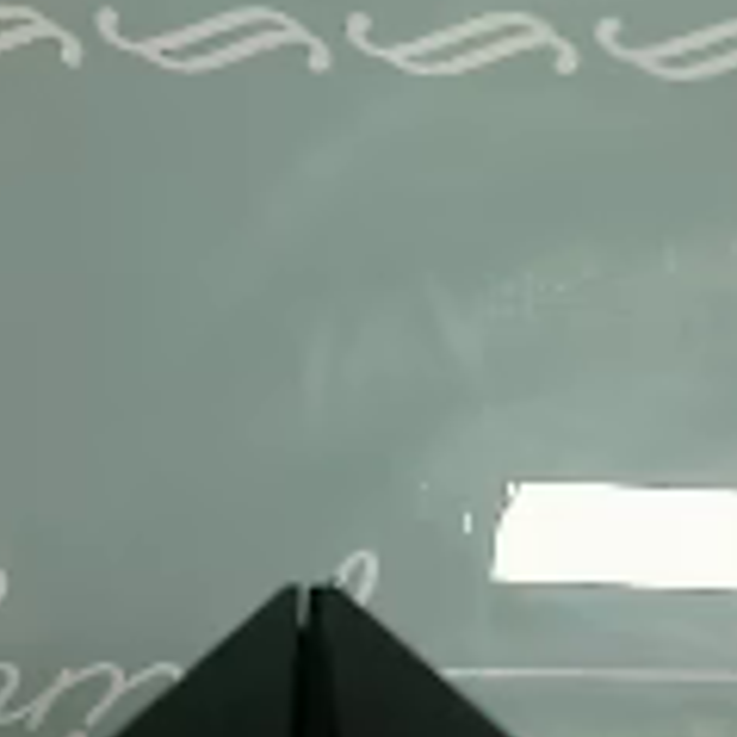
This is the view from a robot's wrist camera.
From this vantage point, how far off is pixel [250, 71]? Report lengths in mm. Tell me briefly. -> I'd estimate 222 mm.
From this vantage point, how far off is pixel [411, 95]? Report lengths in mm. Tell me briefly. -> I'd estimate 225 mm.
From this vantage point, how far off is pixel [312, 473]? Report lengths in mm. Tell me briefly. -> I'd estimate 259 mm.
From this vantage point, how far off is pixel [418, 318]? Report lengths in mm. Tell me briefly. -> I'd estimate 245 mm.
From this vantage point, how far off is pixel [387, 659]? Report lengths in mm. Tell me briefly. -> I'd estimate 167 mm.
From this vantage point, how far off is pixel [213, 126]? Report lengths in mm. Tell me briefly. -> I'd estimate 226 mm.
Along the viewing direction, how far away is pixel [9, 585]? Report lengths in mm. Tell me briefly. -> I'd estimate 267 mm.
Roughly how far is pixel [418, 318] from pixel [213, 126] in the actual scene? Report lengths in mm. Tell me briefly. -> Around 49 mm.
